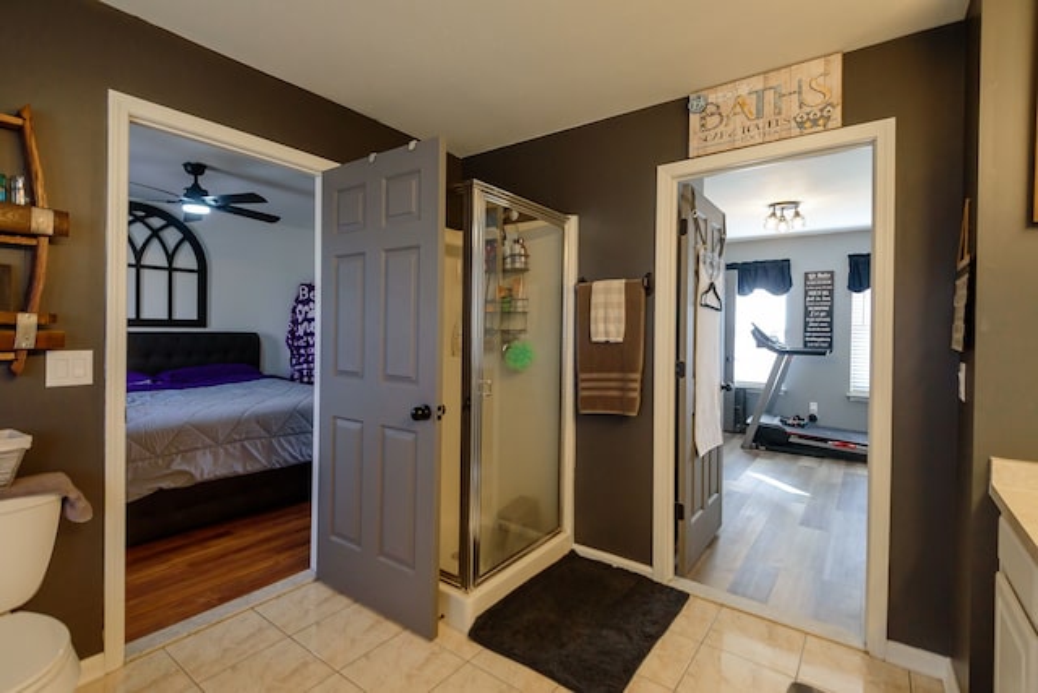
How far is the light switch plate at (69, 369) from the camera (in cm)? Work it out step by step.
Edges: (45, 368), (94, 368)
Actual size ≈ 17.1 cm
Apparent size = 94 - 45 = 49 px
Focal length ≈ 480 px
Depth = focal length × actual size / apparent size = 480 × 17.1 / 49 = 167.5 cm
